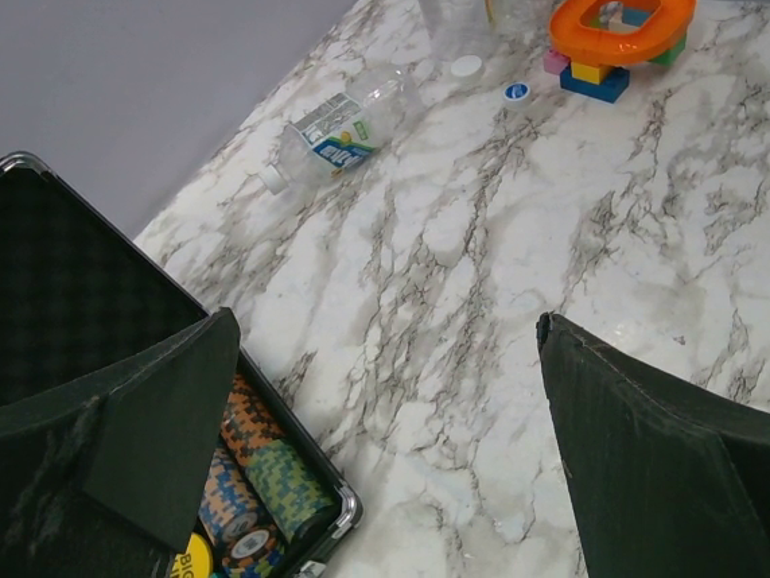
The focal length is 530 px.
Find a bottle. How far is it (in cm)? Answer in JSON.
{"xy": [357, 123], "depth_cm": 56.2}
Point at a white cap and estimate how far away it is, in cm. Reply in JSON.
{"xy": [273, 181], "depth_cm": 56.7}
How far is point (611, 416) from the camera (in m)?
0.096
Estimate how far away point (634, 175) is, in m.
0.485
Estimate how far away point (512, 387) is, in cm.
40.8
